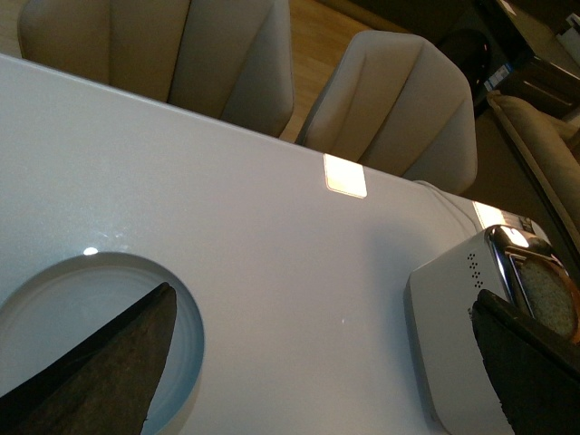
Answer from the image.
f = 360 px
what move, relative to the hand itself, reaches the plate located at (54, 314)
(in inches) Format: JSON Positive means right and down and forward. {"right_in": -9.9, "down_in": 7.8, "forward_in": 7.7}
